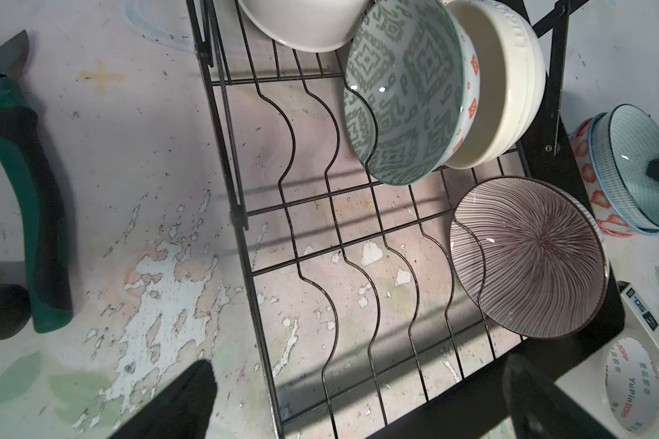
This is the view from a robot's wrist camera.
Farther from the gripper's fingertips: the white bowl seen at (506, 45) or the patterned bowl seen at (413, 66)?
A) the white bowl
B) the patterned bowl
-> B
Is the white bowl seen at (506, 45) found to the left or right of the dish rack seen at (284, 80) in this wrist-cam image?
A) left
B) right
-> B
Along the gripper's pointing axis, does a displacement of 8.9 centimeters leave the fingertips short of the plane level with the dish rack seen at (284, 80)?
A) Yes
B) No
-> A
For the gripper to back away from the dish rack seen at (284, 80), is the correct image-space direction up or down?
A) down
B) up
-> A
